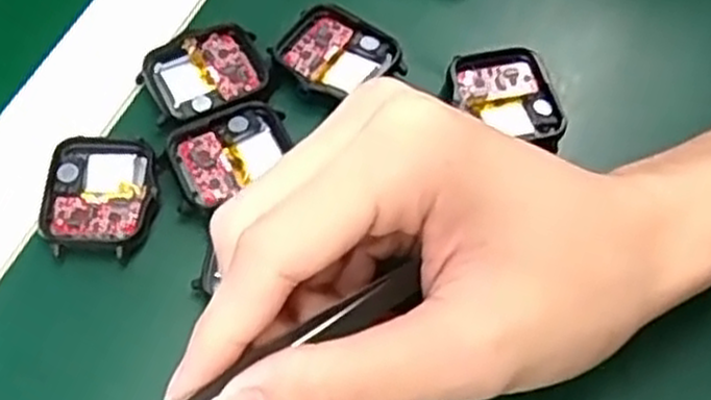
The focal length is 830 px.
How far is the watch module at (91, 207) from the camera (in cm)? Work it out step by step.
Edge pixels: (122, 139), (122, 263)
Real size ~ 4.4 cm
Size in the image = 263 - 139 = 124 px
Distance from the camera = focal length * real size / size in the image = 830 * 4.4 / 124 = 29.5 cm
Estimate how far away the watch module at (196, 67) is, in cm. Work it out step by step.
Edge pixels: (137, 82), (256, 43)
Real size ~ 4.7 cm
Size in the image = sqrt((256 - 137)**2 + (82 - 43)**2) = 125 px
Distance from the camera = focal length * real size / size in the image = 830 * 4.7 / 125 = 31.2 cm
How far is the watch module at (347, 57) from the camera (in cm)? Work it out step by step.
Edge pixels: (273, 52), (403, 52)
Real size ~ 5.0 cm
Size in the image = 403 - 273 = 130 px
Distance from the camera = focal length * real size / size in the image = 830 * 5.0 / 130 = 31.9 cm
